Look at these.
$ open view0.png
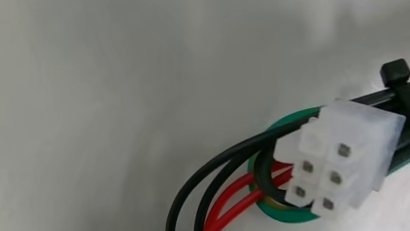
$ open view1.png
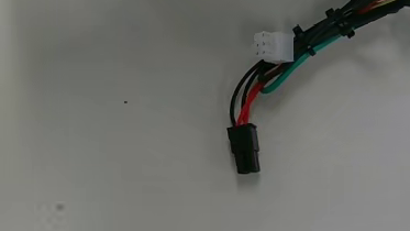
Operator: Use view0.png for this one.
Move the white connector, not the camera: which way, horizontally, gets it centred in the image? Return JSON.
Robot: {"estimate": "left"}
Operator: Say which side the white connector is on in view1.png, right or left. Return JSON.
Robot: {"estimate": "right"}
